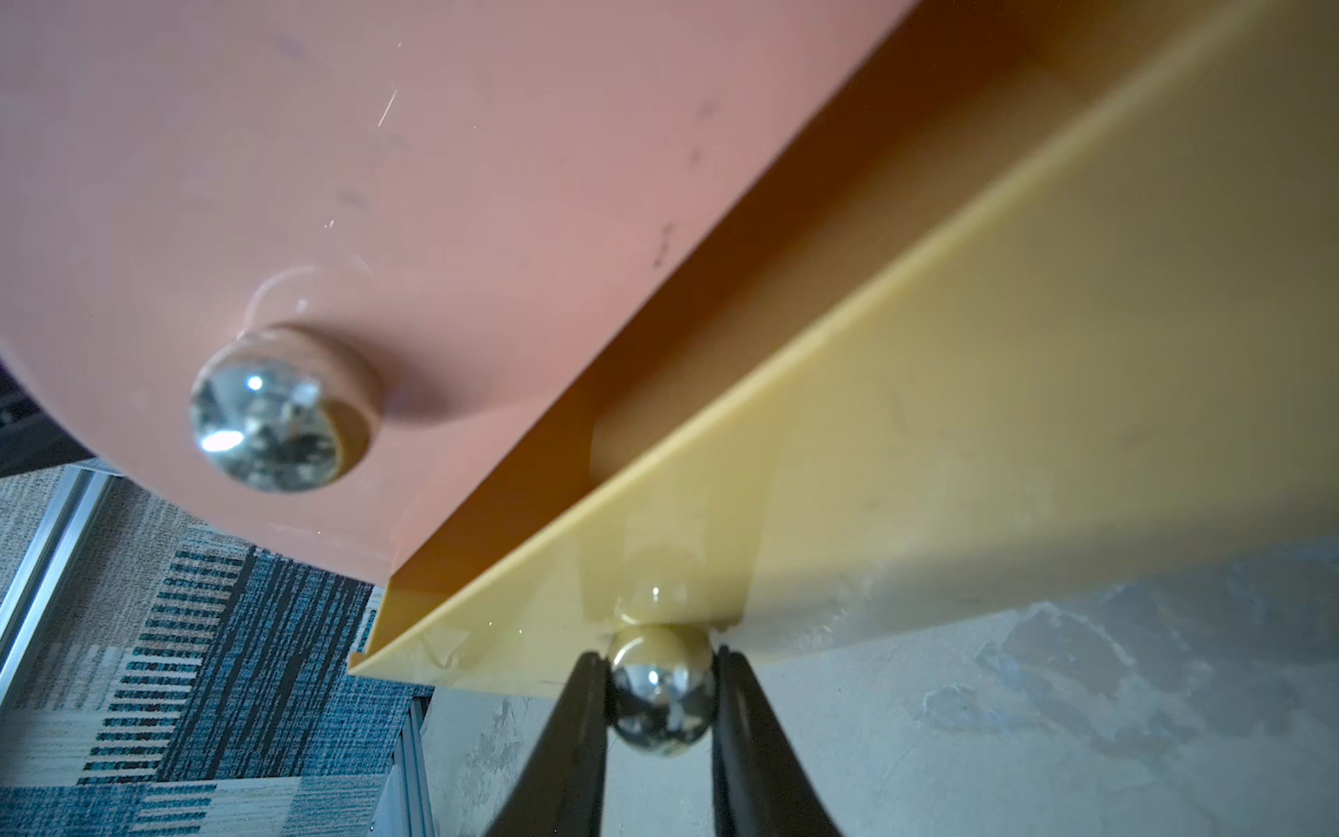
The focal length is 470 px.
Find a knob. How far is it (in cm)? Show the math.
Position in the image: (286, 393)
Edges: (246, 485), (321, 335)
Apparent size = sqrt((321 - 246)^2 + (485 - 335)^2) = 168 px
Actual size ≈ 2.5 cm
Distance from the camera = focal length * actual size / apparent size = 470 * 2.5 / 168 = 7.0 cm
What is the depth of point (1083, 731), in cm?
14.3
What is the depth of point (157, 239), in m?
0.07
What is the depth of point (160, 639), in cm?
53.0
